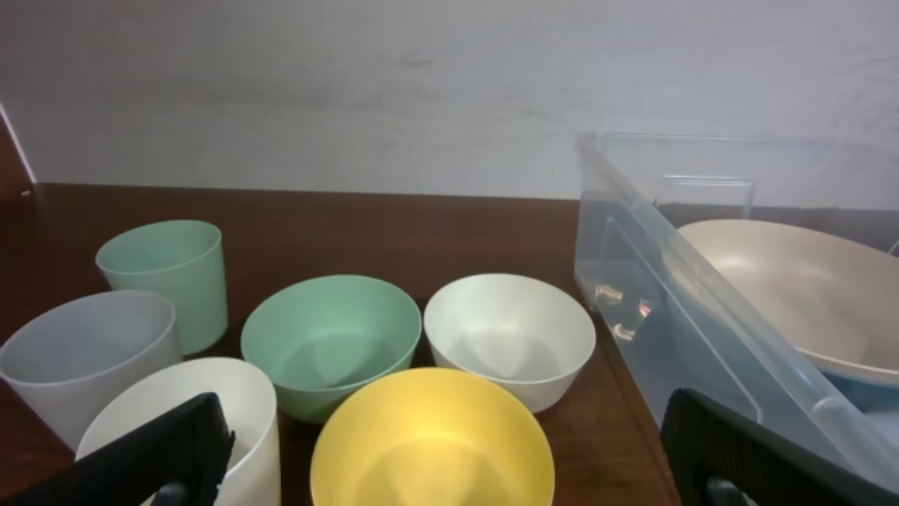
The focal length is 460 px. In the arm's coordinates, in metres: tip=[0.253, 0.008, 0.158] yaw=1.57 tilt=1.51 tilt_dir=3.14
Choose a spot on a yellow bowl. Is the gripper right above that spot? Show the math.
Yellow bowl: pixel (431, 442)
Spot straight below the gripper: below the picture
Error right in the picture ≈ -0.004 m
Error up in the picture ≈ 0.122 m
Picture right, in the arm's axes = (cos(yaw), sin(yaw)) = (cos(1.57), sin(1.57)) = (0.001, 1.000)
Picture up, in the arm's axes = (-sin(yaw), cos(yaw)) = (-1.000, 0.001)
Move = error right × picture right + error up × picture up = -0.004 × (0.001, 1.000) + 0.122 × (-1.000, 0.001) = (-0.122, -0.004) m
Target = tip + move = (0.253, 0.008) + (-0.122, -0.004) = (0.131, 0.004) m
Distance to move = √((-0.122)² + (-0.004)²) = 0.122 m
Lined up (within 0.02 m)? 0.122 ≥ 0.02, so no
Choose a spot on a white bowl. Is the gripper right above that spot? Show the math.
White bowl: pixel (510, 331)
Spot straight below the gripper: below the picture
Error right in the picture ≈ 0.057 m
Error up in the picture ≈ 0.231 m
Picture right, in the arm's axes = (cos(yaw), sin(yaw)) = (cos(1.57), sin(1.57)) = (0.001, 1.000)
Picture up, in the arm's axes = (-sin(yaw), cos(yaw)) = (-1.000, 0.001)
Move = error right × picture right + error up × picture up = 0.057 × (0.001, 1.000) + 0.231 × (-1.000, 0.001) = (-0.231, 0.057) m
Target = tip + move = (0.253, 0.008) + (-0.231, 0.057) = (0.022, 0.065) m
Distance to move = √((-0.231)² + 0.057²) = 0.238 m
Lined up (within 0.02 m)? 0.238 ≥ 0.02, so no
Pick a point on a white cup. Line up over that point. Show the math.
White cup: pixel (99, 343)
Spot straight below the gripper: below the picture
Error right in the picture ≈ -0.209 m
Error up in the picture ≈ 0.145 m
Picture right, in the arm's axes = (cos(yaw), sin(yaw)) = (cos(1.57), sin(1.57)) = (0.001, 1.000)
Picture up, in the arm's axes = (-sin(yaw), cos(yaw)) = (-1.000, 0.001)
Move = error right × picture right + error up × picture up = -0.209 × (0.001, 1.000) + 0.145 × (-1.000, 0.001) = (-0.145, -0.209) m
Target = tip + move = (0.253, 0.008) + (-0.145, -0.209) = (0.108, -0.201) m
Distance to move = √((-0.145)² + (-0.209)²) = 0.254 m
Lined up already (within 0.02 m)? 0.254 ≥ 0.02, so no
